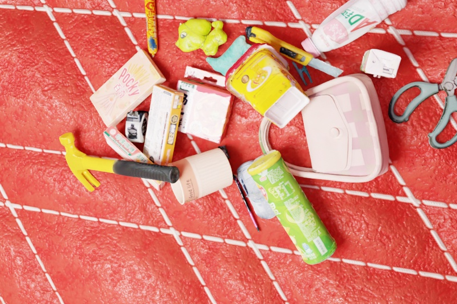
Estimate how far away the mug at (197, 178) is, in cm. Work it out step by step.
Edge pixels: (170, 186), (230, 165)
True size across the view ≈ 12.5 cm
Apparent size = √((230 - 170)² + (186 - 165)²) = 64 px
Focal length ≈ 520 px
Depth = focal length × true size / apparent size = 520 × 12.5 / 64 = 101.6 cm
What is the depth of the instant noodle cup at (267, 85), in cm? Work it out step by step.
Edge pixels: (240, 57), (296, 114)
True size across the view ≈ 14.8 cm
Apparent size = √((296 - 240)² + (114 - 57)²) = 80 px
Depth = focal length × true size / apparent size = 520 × 14.8 / 80 = 96.2 cm
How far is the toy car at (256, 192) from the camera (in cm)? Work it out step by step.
Edge pixels: (244, 162), (266, 219)
True size across the view ≈ 12.0 cm
Apparent size = √((266 - 244)² + (219 - 162)²) = 61 px
Depth = focal length × true size / apparent size = 520 × 12.0 / 61 = 102.3 cm
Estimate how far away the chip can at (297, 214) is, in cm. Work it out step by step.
Edge pixels: (259, 156), (324, 260)
True size across the view ≈ 23.1 cm
Apparent size = √((324 - 259)² + (260 - 156)²) = 123 px
Depth = focal length × true size / apparent size = 520 × 23.1 / 123 = 97.7 cm
